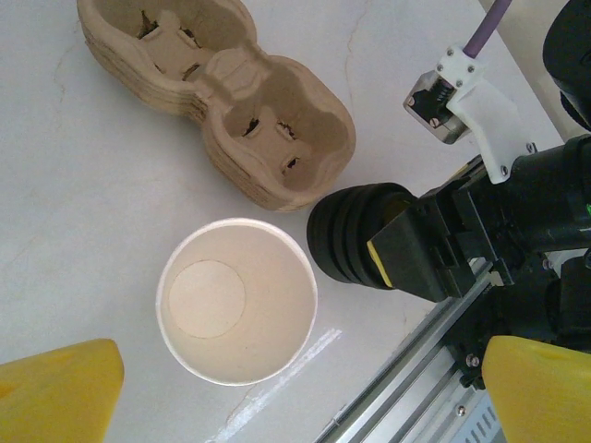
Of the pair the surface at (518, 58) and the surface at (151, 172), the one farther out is the surface at (518, 58).
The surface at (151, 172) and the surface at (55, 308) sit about twelve centimetres from each other.
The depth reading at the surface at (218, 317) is twenty-nine centimetres.
